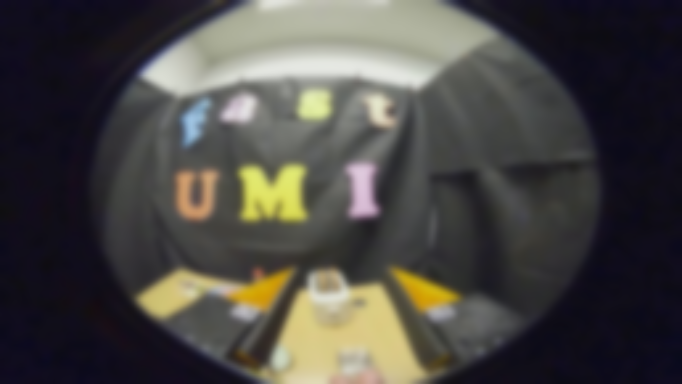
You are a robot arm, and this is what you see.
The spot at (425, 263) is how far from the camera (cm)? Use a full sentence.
The scene depth at the spot at (425, 263) is 88.0 cm.

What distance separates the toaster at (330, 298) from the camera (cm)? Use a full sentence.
Seen from the camera, the toaster at (330, 298) lies at a depth of 41.1 cm.

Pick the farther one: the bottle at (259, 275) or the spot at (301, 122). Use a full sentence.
Comparing the spot at (301, 122) and the bottle at (259, 275), the more distant object is the spot at (301, 122).

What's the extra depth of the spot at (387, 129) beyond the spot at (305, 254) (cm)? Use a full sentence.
Measured from the camera, the spot at (387, 129) sits behind the spot at (305, 254) by 16.3 cm.

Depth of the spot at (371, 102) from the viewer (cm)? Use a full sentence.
Measured from the camera, the spot at (371, 102) is 96.5 cm away.

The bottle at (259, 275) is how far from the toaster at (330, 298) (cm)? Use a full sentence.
The distance separating the toaster at (330, 298) and the bottle at (259, 275) is roughly 24.9 cm.

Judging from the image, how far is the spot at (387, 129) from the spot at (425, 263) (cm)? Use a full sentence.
The straight-line distance between the spot at (387, 129) and the spot at (425, 263) is 96.9 cm.

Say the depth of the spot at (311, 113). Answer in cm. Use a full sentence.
In this image, the depth of the spot at (311, 113) is roughly 88.7 cm.

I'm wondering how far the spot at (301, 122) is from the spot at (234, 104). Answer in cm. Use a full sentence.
The distance from the spot at (234, 104) to the spot at (301, 122) is 52.0 cm.

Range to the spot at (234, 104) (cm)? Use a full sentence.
The spot at (234, 104) has a depth from the camera of 77.0 cm.

